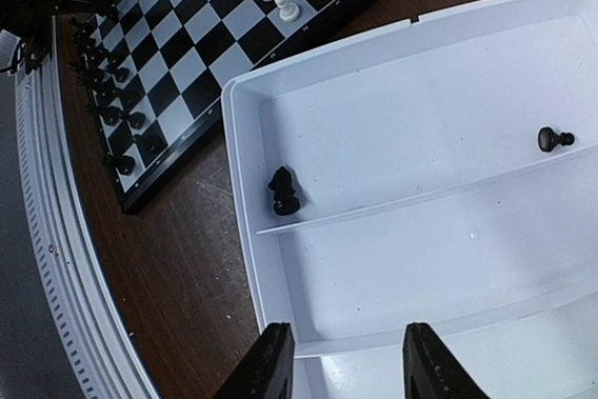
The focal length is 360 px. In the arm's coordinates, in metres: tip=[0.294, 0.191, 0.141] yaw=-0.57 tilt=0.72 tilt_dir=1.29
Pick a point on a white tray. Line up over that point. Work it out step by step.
White tray: pixel (438, 219)
Spot straight below the gripper: (397, 289)
Gap right in the picture ≈ 0.027 m
Gap up in the picture ≈ 0.043 m
Picture right, in the arm's axes = (cos(yaw), sin(yaw)) = (cos(-0.57), sin(-0.57)) = (0.842, -0.540)
Picture up, in the arm's axes = (-sin(yaw), cos(yaw)) = (0.540, 0.842)
Move = gap right × picture right + gap up × picture up = 0.027 × (0.842, -0.540) + 0.043 × (0.540, 0.842) = (0.046, 0.022) m
Target = tip + move = (0.294, 0.191) + (0.046, 0.022) = (0.340, 0.213) m
Distance to move = √(0.046² + 0.022²) = 0.051 m
Lined up before moving (within 0.02 m)? 0.051 ≥ 0.02, so no
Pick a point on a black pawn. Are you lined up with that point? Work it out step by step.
Black pawn: pixel (549, 138)
Spot straight below the gripper: (397, 289)
Gap right in the picture ≈ 0.102 m
Gap up in the picture ≈ 0.084 m
Picture right, in the arm's axes = (cos(yaw), sin(yaw)) = (cos(-0.57), sin(-0.57)) = (0.842, -0.540)
Picture up, in the arm's axes = (-sin(yaw), cos(yaw)) = (0.540, 0.842)
Move = gap right × picture right + gap up × picture up = 0.102 × (0.842, -0.540) + 0.084 × (0.540, 0.842) = (0.131, 0.016) m
Target = tip + move = (0.294, 0.191) + (0.131, 0.016) = (0.425, 0.207) m
Distance to move = √(0.131² + 0.016²) = 0.132 m
Lined up (within 0.02 m)? 0.132 ≥ 0.02, so no
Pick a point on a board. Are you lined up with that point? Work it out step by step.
Board: pixel (195, 27)
Spot straight below the gripper: (397, 289)
Gap right in the picture ≈ -0.162 m
Gap up in the picture ≈ 0.213 m
Picture right, in the arm's axes = (cos(yaw), sin(yaw)) = (cos(-0.57), sin(-0.57)) = (0.842, -0.540)
Picture up, in the arm's axes = (-sin(yaw), cos(yaw)) = (0.540, 0.842)
Move = gap right × picture right + gap up × picture up = -0.162 × (0.842, -0.540) + 0.213 × (0.540, 0.842) = (-0.021, 0.267) m
Target = tip + move = (0.294, 0.191) + (-0.021, 0.267) = (0.273, 0.458) m
Distance to move = √((-0.021)² + 0.267²) = 0.268 m
Lined up (within 0.02 m)? 0.268 ≥ 0.02, so no
